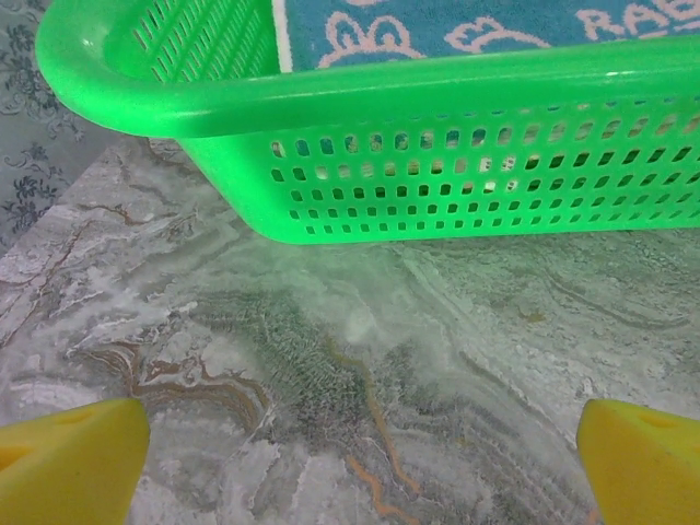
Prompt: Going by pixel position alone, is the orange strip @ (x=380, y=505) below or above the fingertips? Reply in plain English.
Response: In the picture, the orange strip @ (x=380, y=505) is below the fingertips.

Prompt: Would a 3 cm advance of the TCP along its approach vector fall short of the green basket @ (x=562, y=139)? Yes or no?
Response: Yes

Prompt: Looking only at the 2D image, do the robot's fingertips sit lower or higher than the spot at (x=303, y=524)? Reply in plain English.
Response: The robot's fingertips are higher in the 2D image.

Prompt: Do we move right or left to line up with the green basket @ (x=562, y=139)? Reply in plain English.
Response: Measured against the claw, the green basket @ (x=562, y=139) lies right.

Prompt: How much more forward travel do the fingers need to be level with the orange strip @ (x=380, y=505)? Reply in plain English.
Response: Along the tool axis, the orange strip @ (x=380, y=505) sits beyond the tool tip by 1.7 cm.

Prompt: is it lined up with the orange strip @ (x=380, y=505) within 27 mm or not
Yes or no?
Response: No

